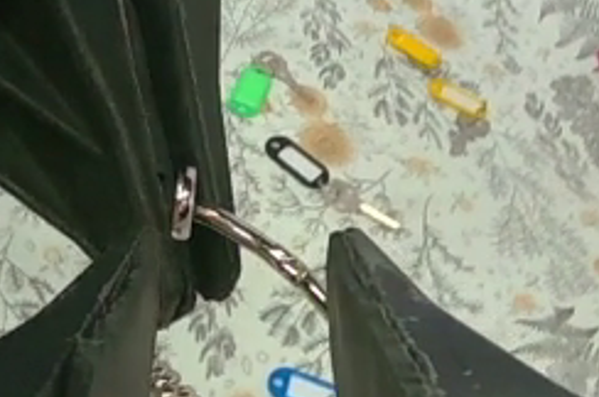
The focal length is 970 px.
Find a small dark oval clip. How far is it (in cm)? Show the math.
Position in the image: (285, 153)
Opposite edges: (271, 141), (324, 184)
Size in pixels = √((324 − 271)² + (184 − 141)²) = 68 px
Actual size ≈ 4.6 cm
Distance from the camera = focal length × actual size / size in pixels = 970 × 4.6 / 68 = 65.6 cm
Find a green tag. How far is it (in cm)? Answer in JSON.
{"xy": [249, 94], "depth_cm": 65.8}
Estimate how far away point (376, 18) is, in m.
0.763
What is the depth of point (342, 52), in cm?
72.3
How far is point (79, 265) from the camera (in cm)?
53.6
